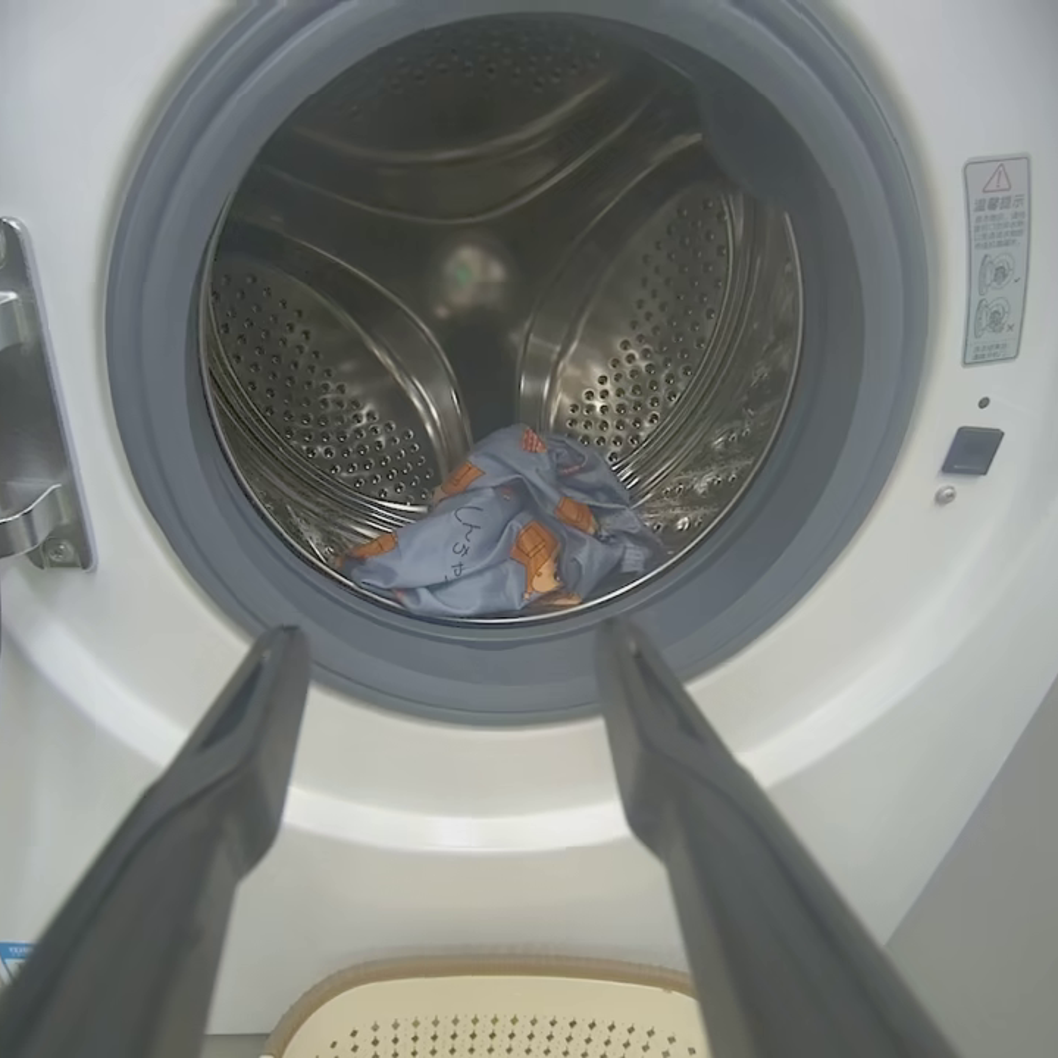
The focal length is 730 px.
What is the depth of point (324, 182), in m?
0.57
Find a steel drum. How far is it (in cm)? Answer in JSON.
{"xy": [356, 382], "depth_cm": 66.6}
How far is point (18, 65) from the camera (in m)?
0.22
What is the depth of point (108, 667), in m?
0.33
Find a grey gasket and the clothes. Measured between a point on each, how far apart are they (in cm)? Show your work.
Grey gasket: pixel (163, 440), depth ≈ 28.5 cm
Clothes: pixel (507, 522), depth ≈ 43.6 cm
Difference in the image plane ≈ 14.8 cm
Depth difference = 43.6 - 28.5 = 15.1 cm
Distance = √(difference in the image plane² + depth difference²) = √(14.8² + 15.1²) = 21.1 cm
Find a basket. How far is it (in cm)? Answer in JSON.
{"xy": [485, 1014], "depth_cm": 41.6}
